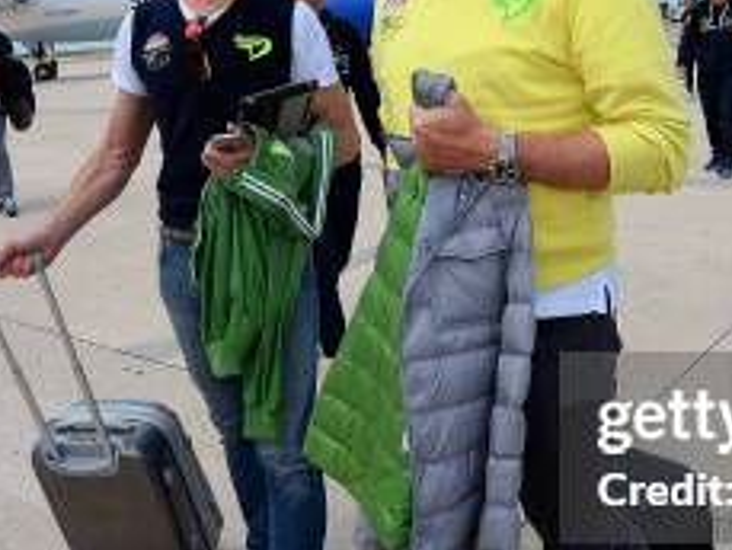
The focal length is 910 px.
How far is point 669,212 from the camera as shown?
632 cm

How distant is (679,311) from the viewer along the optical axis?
4285 millimetres

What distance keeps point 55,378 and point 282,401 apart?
2311mm

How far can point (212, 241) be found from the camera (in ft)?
6.64

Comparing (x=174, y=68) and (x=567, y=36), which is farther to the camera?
(x=174, y=68)

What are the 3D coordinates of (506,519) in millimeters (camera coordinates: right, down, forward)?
(239, 411, 1552)

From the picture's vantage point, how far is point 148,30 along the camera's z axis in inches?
83.7

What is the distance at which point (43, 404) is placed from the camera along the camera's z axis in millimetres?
3878

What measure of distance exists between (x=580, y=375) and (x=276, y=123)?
85 cm

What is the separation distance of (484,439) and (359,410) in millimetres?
248

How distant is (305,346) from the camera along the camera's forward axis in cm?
218

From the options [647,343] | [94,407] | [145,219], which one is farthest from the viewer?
[145,219]

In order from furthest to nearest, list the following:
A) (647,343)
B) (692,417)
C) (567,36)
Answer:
1. (647,343)
2. (692,417)
3. (567,36)

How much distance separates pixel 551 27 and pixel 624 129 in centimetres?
20

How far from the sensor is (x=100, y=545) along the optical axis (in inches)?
101

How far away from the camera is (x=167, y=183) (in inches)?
86.2

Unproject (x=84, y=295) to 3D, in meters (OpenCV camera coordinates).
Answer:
(-1.67, 0.11, 5.44)

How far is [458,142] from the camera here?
53.7 inches

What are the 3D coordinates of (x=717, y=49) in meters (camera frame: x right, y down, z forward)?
(2.91, -1.87, 7.36)

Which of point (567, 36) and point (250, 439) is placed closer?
point (567, 36)

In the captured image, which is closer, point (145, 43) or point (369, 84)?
point (145, 43)

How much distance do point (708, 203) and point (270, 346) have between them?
526cm

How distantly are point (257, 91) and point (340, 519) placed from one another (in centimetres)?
153
